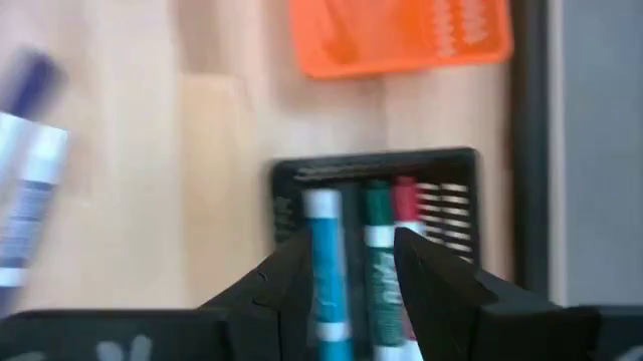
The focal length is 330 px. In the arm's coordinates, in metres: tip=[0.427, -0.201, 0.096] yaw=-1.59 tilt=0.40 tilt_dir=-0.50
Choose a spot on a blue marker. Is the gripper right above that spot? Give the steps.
Blue marker: pixel (323, 200)
Where the gripper would land: (312, 212)
Offset right in the picture ≈ 0.006 m
Offset up in the picture ≈ 0.007 m
Picture right, in the arm's axes = (cos(yaw), sin(yaw)) = (cos(-1.59), sin(-1.59)) = (-0.019, -1.000)
Picture up, in the arm's axes = (-sin(yaw), cos(yaw)) = (1.000, -0.019)
Move = offset right · picture right + offset up · picture up = 0.006 · (-0.019, -1.000) + 0.007 · (1.000, -0.019) = (0.007, -0.006) m
Goal = tip + move = (0.427, -0.201) + (0.007, -0.006) = (0.434, -0.207) m
Length of the move = √(0.007² + (-0.006)²) = 0.009 m
Lined up (within 0.02 m)? 0.009 < 0.02, so yes
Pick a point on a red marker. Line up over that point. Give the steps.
Red marker: pixel (405, 190)
Where the gripper would land: (312, 212)
Offset right in the picture ≈ 0.060 m
Offset up in the picture ≈ 0.013 m
Picture right, in the arm's axes = (cos(yaw), sin(yaw)) = (cos(-1.59), sin(-1.59)) = (-0.019, -1.000)
Picture up, in the arm's axes = (-sin(yaw), cos(yaw)) = (1.000, -0.019)
Move = offset right · picture right + offset up · picture up = 0.060 · (-0.019, -1.000) + 0.013 · (1.000, -0.019) = (0.012, -0.060) m
Goal = tip + move = (0.427, -0.201) + (0.012, -0.060) = (0.439, -0.261) m
Length of the move = √(0.012² + (-0.060)²) = 0.061 m
Lined up before moving (within 0.02 m)? 0.061 ≥ 0.02, so no
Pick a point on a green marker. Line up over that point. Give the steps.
Green marker: pixel (385, 297)
Where the gripper would land: (312, 212)
Offset right in the picture ≈ 0.047 m
Offset up in the picture ≈ -0.055 m
Picture right, in the arm's axes = (cos(yaw), sin(yaw)) = (cos(-1.59), sin(-1.59)) = (-0.019, -1.000)
Picture up, in the arm's axes = (-sin(yaw), cos(yaw)) = (1.000, -0.019)
Move = offset right · picture right + offset up · picture up = 0.047 · (-0.019, -1.000) + (-0.055) · (1.000, -0.019) = (-0.056, -0.046) m
Goal = tip + move = (0.427, -0.201) + (-0.056, -0.046) = (0.371, -0.247) m
Length of the move = √((-0.056)² + (-0.046)²) = 0.072 m
Lined up before moving (within 0.02 m)? 0.072 ≥ 0.02, so no
